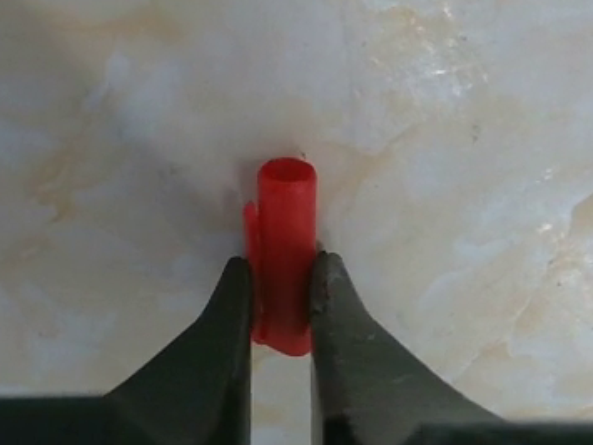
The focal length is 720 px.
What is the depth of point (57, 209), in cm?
14.1
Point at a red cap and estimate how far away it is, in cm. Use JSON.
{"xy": [278, 213], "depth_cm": 13.7}
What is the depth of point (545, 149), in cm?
14.2
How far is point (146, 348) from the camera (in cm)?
16.0
